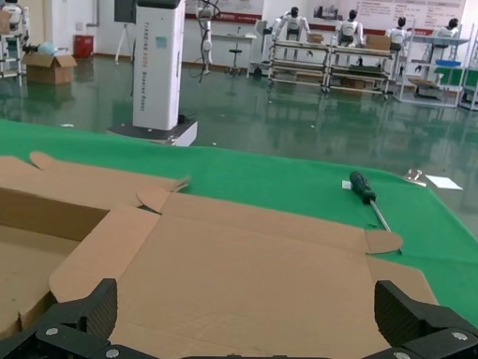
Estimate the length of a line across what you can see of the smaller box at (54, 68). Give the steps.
True size ≈ 58.2 cm
Edge pixels: (28, 66), (71, 70)
Apparent size = √((71 - 28)² + (70 - 66)²) = 43 px
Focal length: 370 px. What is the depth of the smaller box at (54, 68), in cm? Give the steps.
Depth = focal length × true size / apparent size = 370 × 58.2 / 43 = 500.8 cm
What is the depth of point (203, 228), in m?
0.41
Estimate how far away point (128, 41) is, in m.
7.19
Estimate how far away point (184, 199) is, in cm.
46.0
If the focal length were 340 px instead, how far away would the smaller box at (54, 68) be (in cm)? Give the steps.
Depth = focal length × true size / apparent size = 340 × 58.2 / 43 = 460.2 cm
